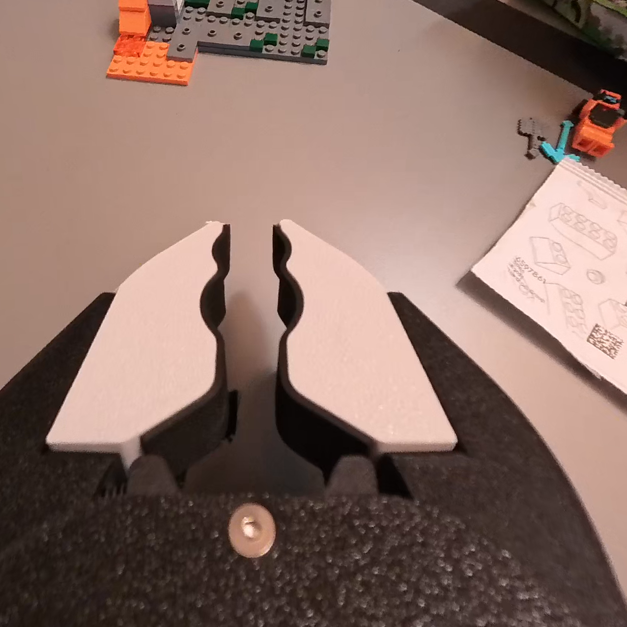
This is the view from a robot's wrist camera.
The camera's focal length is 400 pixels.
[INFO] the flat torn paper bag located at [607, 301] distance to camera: 192 mm.
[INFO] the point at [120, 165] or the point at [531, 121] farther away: The point at [531, 121].
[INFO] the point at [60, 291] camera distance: 154 mm.
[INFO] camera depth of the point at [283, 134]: 203 mm.
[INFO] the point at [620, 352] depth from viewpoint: 184 mm.
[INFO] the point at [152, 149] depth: 186 mm.
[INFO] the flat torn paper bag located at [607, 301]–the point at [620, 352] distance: 22 mm.
